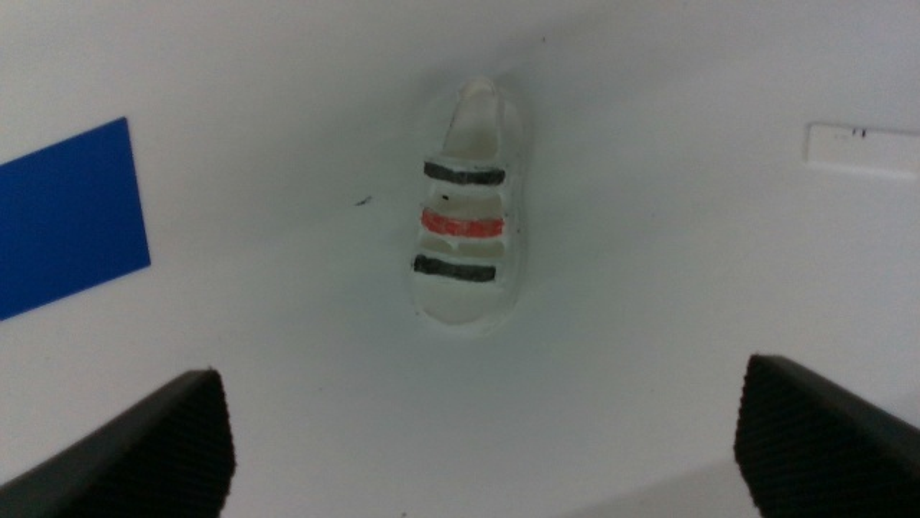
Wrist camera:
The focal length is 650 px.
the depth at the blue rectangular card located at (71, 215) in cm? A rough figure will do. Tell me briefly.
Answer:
Depth: 38 cm.
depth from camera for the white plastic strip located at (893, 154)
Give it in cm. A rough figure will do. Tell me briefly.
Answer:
About 31 cm from the camera.
